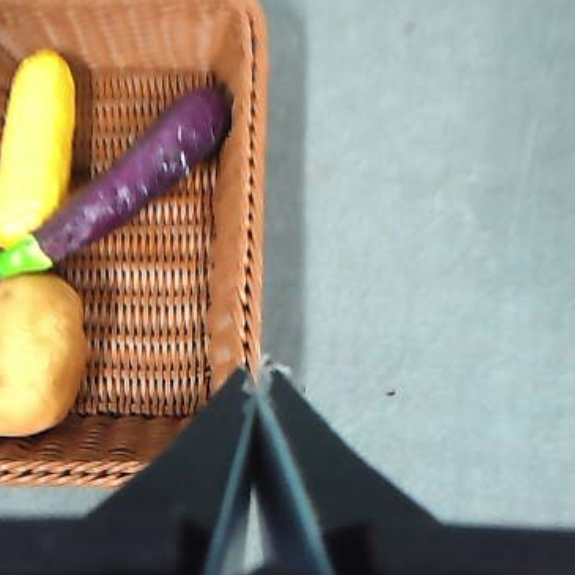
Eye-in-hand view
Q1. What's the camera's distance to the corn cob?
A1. 16.5 inches.

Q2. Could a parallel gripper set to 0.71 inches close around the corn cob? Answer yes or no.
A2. No.

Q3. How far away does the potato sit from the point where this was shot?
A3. 14.8 inches.

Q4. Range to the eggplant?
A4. 16.0 inches.

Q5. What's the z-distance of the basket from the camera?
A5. 15.8 inches.

